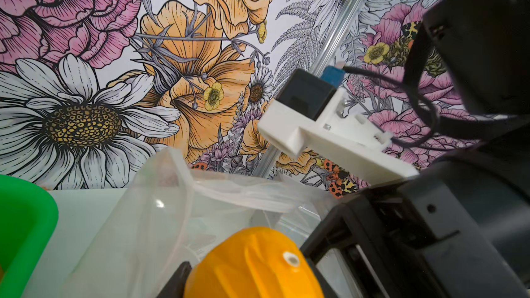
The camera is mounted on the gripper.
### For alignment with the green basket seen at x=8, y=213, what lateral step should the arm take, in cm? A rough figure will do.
Left: 27 cm

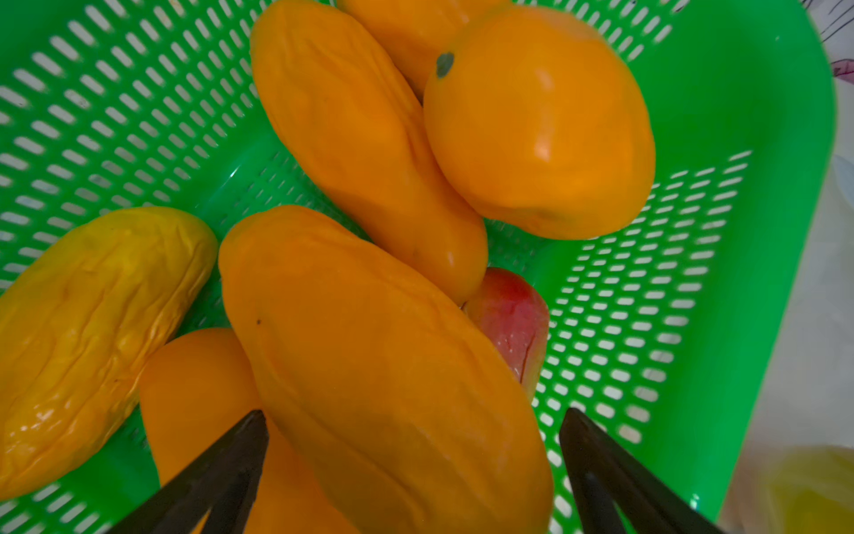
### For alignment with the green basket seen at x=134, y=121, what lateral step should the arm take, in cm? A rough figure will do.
Left: 12 cm

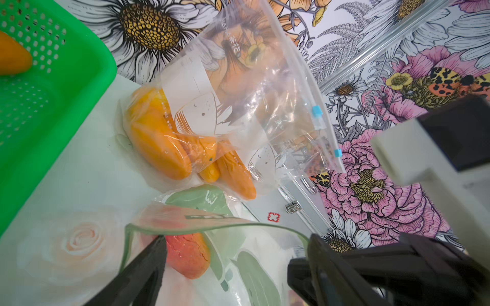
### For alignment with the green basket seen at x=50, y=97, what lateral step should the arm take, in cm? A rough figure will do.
Left: 28 cm

